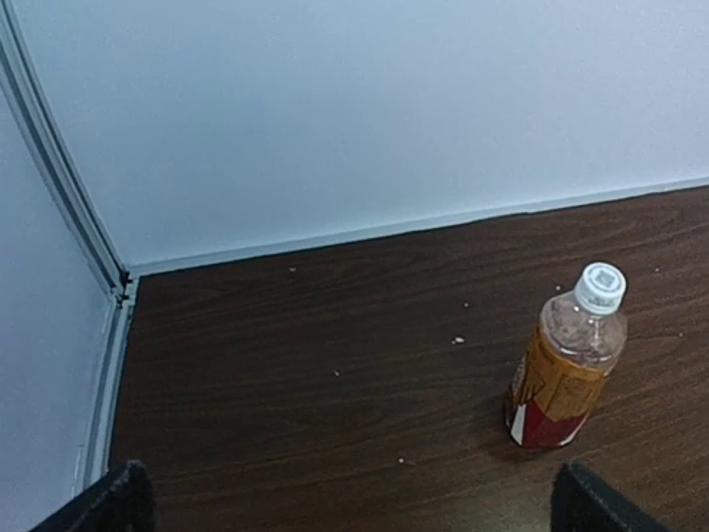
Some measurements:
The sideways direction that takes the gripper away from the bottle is left.
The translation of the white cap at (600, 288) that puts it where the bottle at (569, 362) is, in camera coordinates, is 1cm left, 5cm down and 2cm forward.
